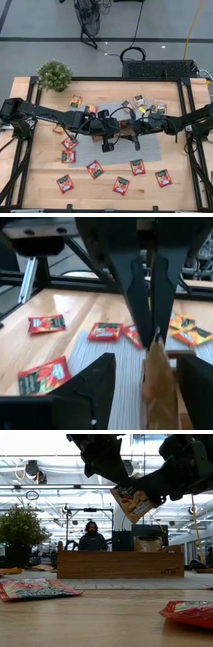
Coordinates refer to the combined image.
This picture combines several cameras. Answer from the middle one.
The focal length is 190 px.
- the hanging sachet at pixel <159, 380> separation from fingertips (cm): 2.0
